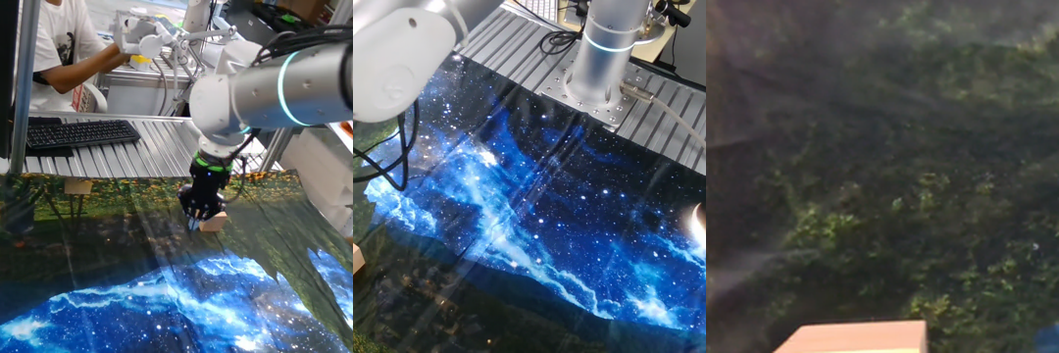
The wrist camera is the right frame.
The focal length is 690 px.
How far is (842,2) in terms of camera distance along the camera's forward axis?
0.341 m

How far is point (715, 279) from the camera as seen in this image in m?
0.345

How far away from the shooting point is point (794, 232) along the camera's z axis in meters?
0.342

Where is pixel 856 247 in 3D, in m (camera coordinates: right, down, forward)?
(-0.013, 0.035, 0.339)

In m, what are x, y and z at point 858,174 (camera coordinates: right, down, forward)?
(-0.011, -0.001, 0.339)

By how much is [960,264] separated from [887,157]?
6.3 cm

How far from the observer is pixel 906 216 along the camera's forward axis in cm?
33.7

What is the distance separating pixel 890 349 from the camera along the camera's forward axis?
282 millimetres

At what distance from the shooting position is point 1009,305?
13.04 inches

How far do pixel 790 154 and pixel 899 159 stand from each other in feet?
0.172

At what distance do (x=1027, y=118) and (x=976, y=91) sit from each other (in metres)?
0.028

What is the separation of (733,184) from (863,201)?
62mm

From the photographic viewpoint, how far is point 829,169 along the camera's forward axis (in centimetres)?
34.1

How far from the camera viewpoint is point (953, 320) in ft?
1.096

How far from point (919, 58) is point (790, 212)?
3.82 inches

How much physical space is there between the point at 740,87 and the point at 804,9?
0.048 metres

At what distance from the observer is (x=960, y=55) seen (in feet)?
1.099

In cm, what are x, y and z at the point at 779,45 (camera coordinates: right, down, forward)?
(-4.8, -6.2, 34.4)
